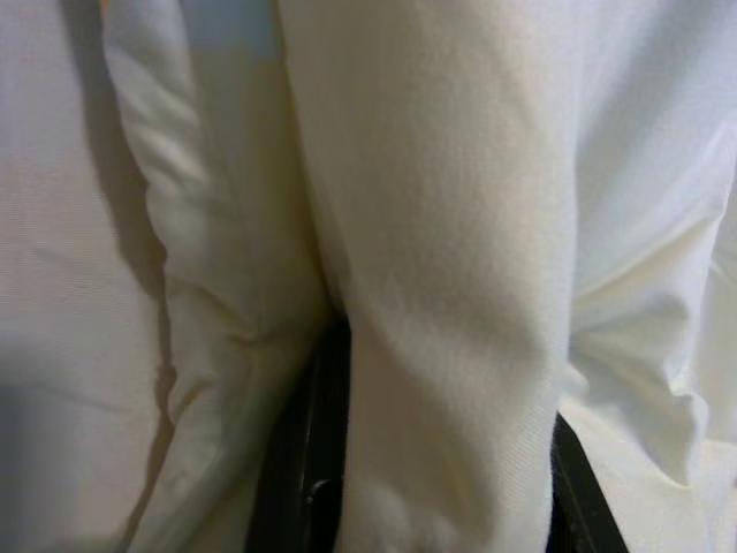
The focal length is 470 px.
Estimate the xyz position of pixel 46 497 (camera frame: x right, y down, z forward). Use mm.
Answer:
(-57, 40, 84)

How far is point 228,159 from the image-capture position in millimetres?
72

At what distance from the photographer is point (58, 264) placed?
0.261ft

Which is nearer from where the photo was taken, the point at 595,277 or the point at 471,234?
the point at 471,234

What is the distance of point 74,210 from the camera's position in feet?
0.26

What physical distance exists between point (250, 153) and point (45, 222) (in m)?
0.04

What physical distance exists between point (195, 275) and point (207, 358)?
14 millimetres

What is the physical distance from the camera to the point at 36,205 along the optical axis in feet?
0.25

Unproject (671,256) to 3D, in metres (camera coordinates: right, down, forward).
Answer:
(0.062, -0.003, 0.098)

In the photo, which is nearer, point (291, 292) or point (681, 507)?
point (291, 292)

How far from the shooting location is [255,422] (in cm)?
8.1

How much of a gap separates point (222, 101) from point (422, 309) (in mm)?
43

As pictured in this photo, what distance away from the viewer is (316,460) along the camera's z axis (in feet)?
0.21

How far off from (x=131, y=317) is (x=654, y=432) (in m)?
0.12

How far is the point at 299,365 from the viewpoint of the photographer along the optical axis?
0.274 feet

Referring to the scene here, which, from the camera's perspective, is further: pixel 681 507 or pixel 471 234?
pixel 681 507

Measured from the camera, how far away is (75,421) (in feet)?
0.28

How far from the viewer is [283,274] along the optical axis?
79mm

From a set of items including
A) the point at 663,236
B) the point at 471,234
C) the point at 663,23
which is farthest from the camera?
the point at 663,236

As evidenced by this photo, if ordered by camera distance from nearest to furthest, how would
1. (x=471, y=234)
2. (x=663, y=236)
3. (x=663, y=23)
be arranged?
(x=471, y=234), (x=663, y=23), (x=663, y=236)

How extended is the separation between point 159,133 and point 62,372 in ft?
0.15

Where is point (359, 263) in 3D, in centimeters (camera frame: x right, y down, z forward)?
(-0.1, -0.1, 5.9)

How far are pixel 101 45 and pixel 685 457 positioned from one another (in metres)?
0.15
